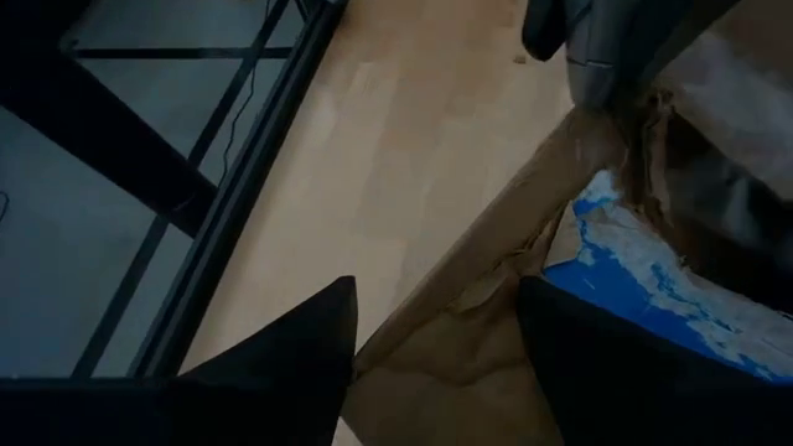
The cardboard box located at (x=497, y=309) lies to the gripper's right.
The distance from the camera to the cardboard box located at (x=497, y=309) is 4.2 inches.
